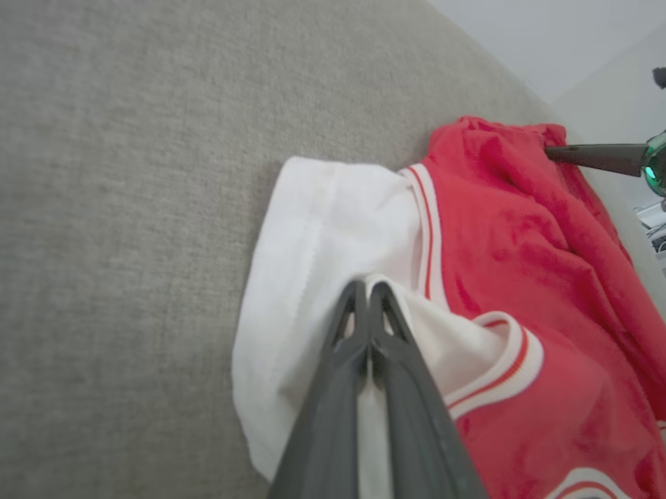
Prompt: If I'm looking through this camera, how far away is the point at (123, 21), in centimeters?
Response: That's 11.7 cm.

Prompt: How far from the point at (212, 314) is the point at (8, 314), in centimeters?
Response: Close to 4.3 cm.

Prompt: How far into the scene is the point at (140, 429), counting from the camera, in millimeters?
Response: The camera is 87 mm from the point at (140, 429).

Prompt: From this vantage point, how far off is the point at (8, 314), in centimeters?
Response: That's 8.1 cm.

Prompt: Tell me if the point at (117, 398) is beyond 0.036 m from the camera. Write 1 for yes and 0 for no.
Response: 1

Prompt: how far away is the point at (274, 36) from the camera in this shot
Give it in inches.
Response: 5.8 in.

